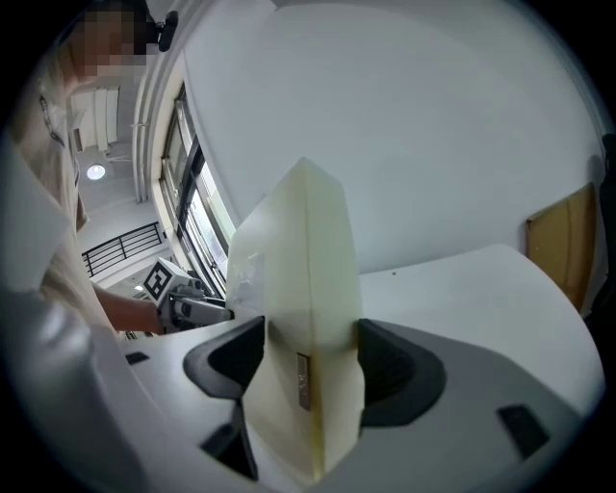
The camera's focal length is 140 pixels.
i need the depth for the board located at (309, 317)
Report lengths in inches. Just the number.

3.5

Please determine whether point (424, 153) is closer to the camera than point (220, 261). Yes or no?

yes

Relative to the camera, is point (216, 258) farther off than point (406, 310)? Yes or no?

yes

